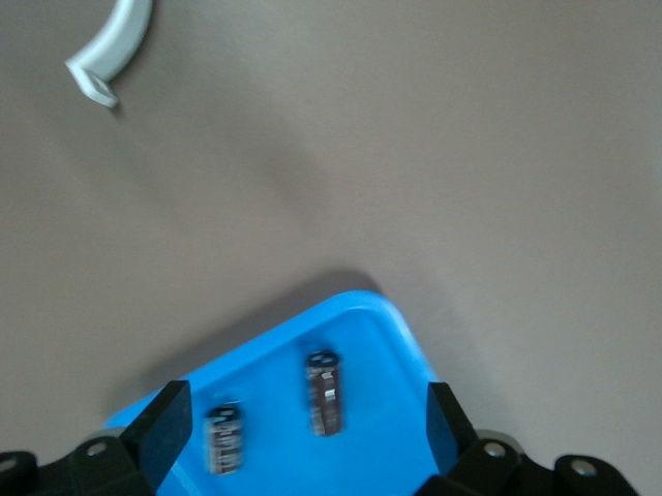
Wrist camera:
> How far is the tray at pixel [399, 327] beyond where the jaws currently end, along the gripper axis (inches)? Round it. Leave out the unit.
5
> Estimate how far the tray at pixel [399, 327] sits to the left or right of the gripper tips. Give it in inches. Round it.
2 right
